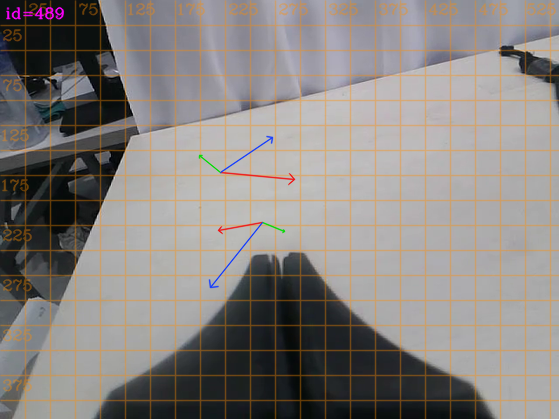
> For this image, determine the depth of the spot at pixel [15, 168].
around 74.0cm
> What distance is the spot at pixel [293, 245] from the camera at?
around 39.8cm
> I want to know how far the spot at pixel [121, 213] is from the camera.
around 50.5cm
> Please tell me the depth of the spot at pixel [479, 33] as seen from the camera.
around 65.2cm
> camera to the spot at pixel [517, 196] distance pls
around 38.9cm
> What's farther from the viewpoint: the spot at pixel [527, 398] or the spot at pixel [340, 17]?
the spot at pixel [340, 17]
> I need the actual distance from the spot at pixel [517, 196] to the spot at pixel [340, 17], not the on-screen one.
around 36.3cm
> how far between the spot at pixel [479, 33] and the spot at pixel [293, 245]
around 47.9cm
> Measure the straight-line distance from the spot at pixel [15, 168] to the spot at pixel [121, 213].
around 36.0cm
